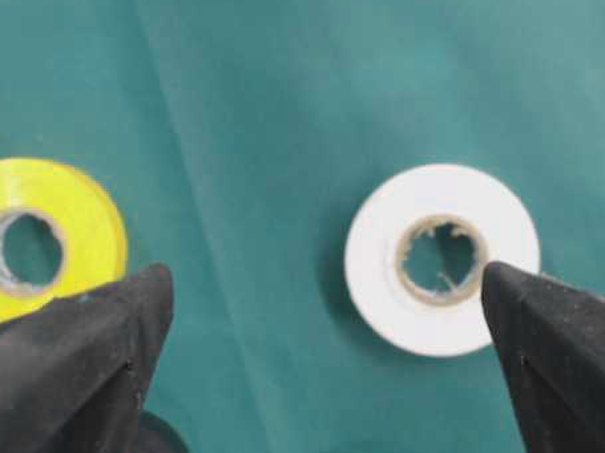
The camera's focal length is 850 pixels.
Prompt: Looking at this photo, what's the depth of point (193, 145)?
(A) 19 centimeters (B) 35 centimeters (C) 11 centimeters (D) 6 centimeters
Response: B

Prompt: Depth to point (508, 44), please.
(A) 19 centimeters (B) 35 centimeters
Response: B

Prompt: Point (501, 339) is it farther from camera than point (521, 263)?
(A) No (B) Yes
Response: A

Prompt: Find the depth of point (563, 393).
(A) 3 centimeters (B) 6 centimeters (C) 1 centimeter (D) 12 centimeters
Response: D

Prompt: Depth reading at point (36, 276)?
(A) 9 centimeters (B) 18 centimeters (C) 36 centimeters (D) 5 centimeters
Response: C

Prompt: I need the actual distance from point (36, 276) to point (563, 393), not the on-screen one.
(A) 14 centimeters (B) 7 centimeters (C) 28 centimeters
Response: C

Prompt: Are the camera and point (246, 172) separated by more than 62 centimeters?
(A) Yes (B) No
Response: B

